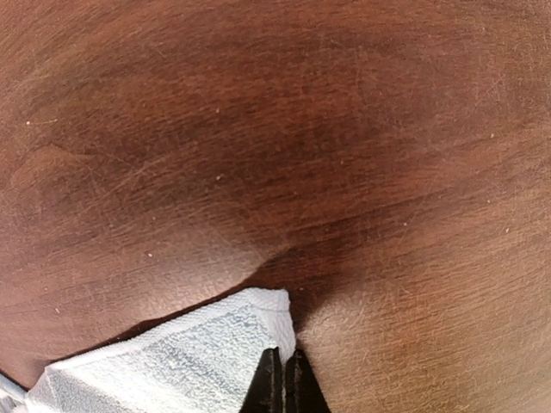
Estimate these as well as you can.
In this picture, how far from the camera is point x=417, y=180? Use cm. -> 8.0 cm
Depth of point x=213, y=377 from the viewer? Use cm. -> 10.9 cm
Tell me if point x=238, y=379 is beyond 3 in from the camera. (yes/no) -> yes
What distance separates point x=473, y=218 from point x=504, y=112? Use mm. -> 37 mm
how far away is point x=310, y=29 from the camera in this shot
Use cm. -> 6.7 cm
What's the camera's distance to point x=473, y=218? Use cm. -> 8.2 cm
